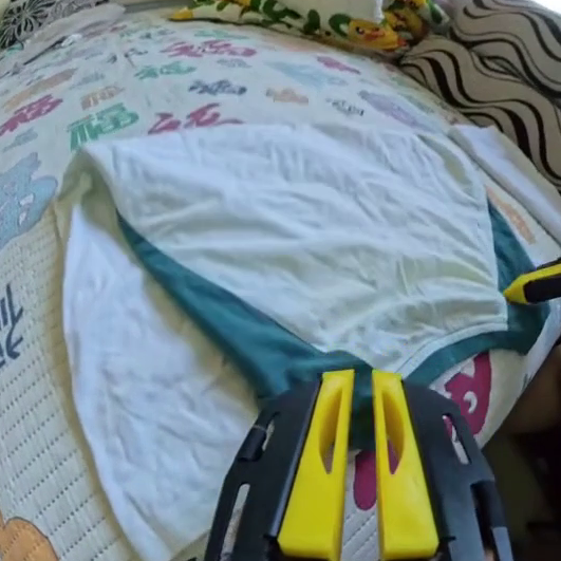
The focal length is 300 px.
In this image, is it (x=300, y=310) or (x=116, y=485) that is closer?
(x=116, y=485)

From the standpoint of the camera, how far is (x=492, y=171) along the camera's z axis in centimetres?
51.0

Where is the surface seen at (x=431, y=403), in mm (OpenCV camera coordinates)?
(50, 40, 84)

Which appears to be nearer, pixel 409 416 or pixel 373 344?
pixel 409 416

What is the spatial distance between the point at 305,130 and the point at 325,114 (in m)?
0.129

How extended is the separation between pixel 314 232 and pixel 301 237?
1.5 centimetres

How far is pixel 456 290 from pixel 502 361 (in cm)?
8.8

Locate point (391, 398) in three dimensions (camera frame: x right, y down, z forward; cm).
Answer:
(3.7, 4.0, 9.1)

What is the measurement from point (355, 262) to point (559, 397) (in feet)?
1.232

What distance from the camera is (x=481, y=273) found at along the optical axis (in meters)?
0.285

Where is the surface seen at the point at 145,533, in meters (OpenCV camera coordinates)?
(-0.086, 0.125, 0.119)

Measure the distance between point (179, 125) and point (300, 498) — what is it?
1.215ft

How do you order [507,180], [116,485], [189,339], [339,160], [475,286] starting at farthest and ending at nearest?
[507,180] > [339,160] > [475,286] > [189,339] > [116,485]

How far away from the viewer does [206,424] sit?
166 millimetres

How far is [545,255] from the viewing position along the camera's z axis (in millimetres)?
385

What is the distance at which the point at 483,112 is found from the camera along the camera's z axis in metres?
0.750

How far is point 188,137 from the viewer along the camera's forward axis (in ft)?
1.004

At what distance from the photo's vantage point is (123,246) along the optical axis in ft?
0.763

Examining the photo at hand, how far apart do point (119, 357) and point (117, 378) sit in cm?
1.4

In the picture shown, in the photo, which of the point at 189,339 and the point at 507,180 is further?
the point at 507,180

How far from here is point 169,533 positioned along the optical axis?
121 millimetres

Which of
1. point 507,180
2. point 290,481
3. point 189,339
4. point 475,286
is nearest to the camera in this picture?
point 290,481

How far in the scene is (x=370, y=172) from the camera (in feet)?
1.139
